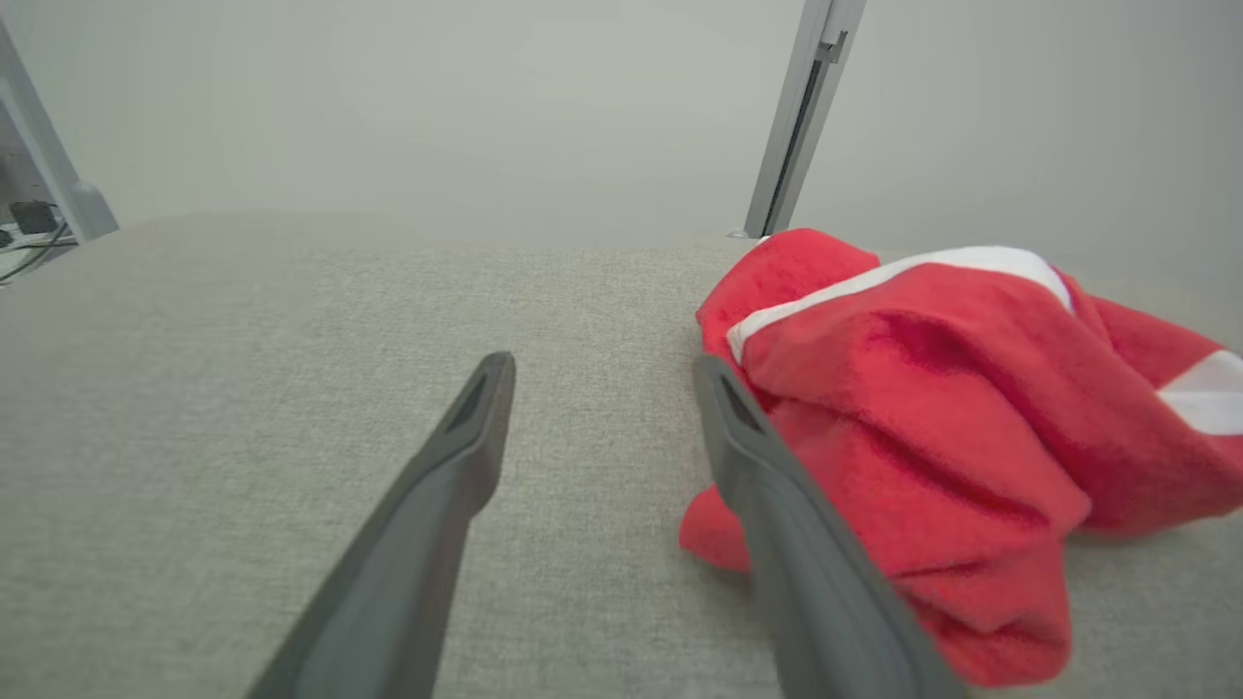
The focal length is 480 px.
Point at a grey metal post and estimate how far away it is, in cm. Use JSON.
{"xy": [813, 93], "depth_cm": 60.2}
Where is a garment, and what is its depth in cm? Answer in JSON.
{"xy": [1003, 414], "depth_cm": 10.7}
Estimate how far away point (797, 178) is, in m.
0.66
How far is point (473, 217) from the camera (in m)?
0.68
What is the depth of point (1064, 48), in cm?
55.3
